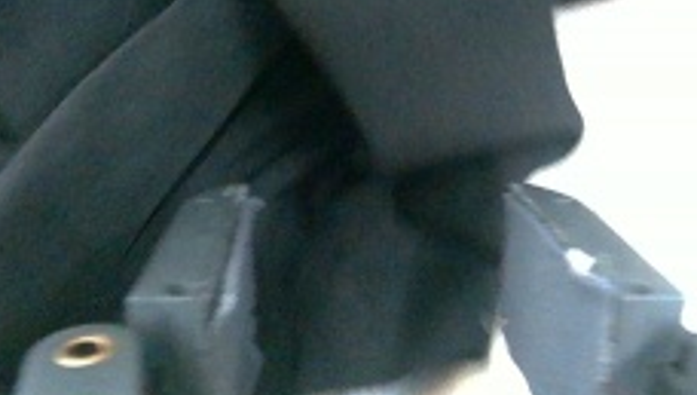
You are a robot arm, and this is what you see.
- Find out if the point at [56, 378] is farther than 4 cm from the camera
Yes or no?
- Yes
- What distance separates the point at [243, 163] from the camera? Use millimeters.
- About 117 mm.
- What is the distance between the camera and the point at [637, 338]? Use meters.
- Depth: 0.074 m.
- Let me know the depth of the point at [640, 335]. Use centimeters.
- The point at [640, 335] sits about 7.4 cm away.
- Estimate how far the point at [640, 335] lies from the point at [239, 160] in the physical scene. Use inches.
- roughly 2.8 in
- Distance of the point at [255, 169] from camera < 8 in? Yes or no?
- Yes
